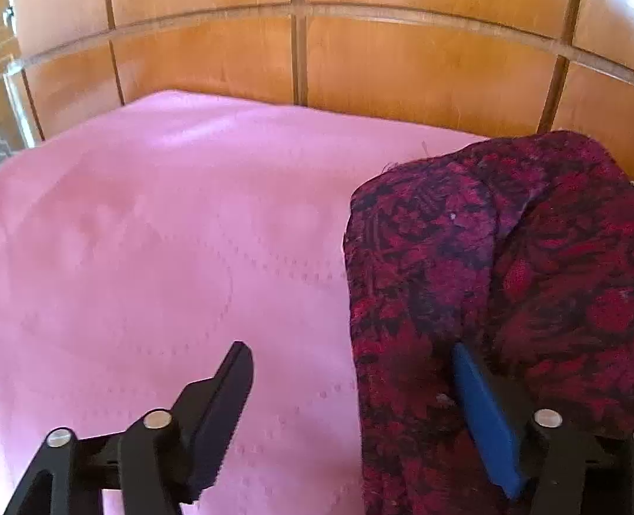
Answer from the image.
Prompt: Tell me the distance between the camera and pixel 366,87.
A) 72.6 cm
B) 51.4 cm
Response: B)

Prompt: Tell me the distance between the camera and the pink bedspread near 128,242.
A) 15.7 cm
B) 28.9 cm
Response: B)

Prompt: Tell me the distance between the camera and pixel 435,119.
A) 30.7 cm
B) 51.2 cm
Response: B)

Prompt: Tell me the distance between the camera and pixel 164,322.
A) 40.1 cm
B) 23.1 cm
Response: B)

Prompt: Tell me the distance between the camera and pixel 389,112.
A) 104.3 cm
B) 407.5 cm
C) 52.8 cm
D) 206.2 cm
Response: C)

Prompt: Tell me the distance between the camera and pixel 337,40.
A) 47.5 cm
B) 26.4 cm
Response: A)

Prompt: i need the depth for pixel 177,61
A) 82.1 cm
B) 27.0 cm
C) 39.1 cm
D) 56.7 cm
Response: D)

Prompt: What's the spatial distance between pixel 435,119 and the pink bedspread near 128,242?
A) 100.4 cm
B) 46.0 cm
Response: B)

